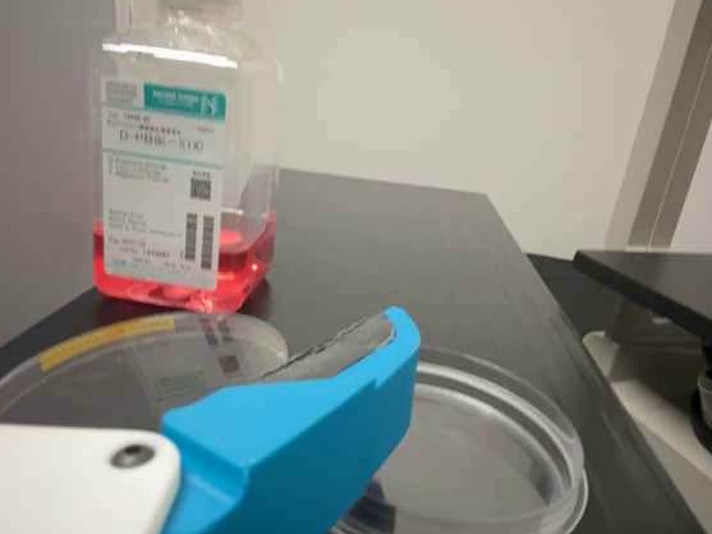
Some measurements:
- camera to the spot at [542, 229] longer than camera to the spot at [492, 533]? Write 1 for yes and 0 for no.
- 1
- Which one's further back, the spot at [564, 397] or the spot at [505, 205]?
- The spot at [505, 205]
- For the spot at [469, 507] and the spot at [299, 0], which is farther from the camera?
- The spot at [299, 0]
